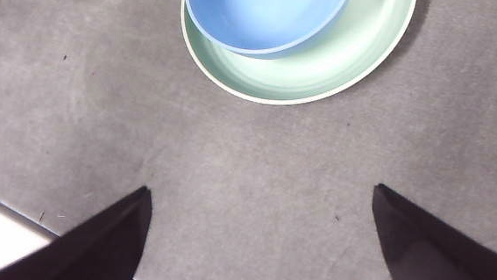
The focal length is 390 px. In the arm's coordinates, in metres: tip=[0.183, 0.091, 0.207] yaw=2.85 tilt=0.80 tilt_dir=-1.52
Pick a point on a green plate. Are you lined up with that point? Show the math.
Green plate: pixel (371, 25)
Where the gripper would land if lowered vertically: (345, 232)
Offset right in the picture ≈ 0.033 m
Offset up in the picture ≈ 0.164 m
Picture right, in the arm's axes = (cos(yaw), sin(yaw)) = (cos(2.85), sin(2.85)) = (-0.958, 0.287)
Picture up, in the arm's axes = (-sin(yaw), cos(yaw)) = (-0.287, -0.958)
Move = offset right * picture right + offset up * picture up = 0.033 * (-0.958, 0.287) + 0.164 * (-0.287, -0.958) = (-0.079, -0.148) m
New position = tip + move = (0.183, 0.091) + (-0.079, -0.148) = (0.104, -0.057) m
Length of the move = sqrt((-0.079)^2 + (-0.148)^2) = 0.168 m
Lined up (within 0.02 m)? 0.168 >= 0.02, so no
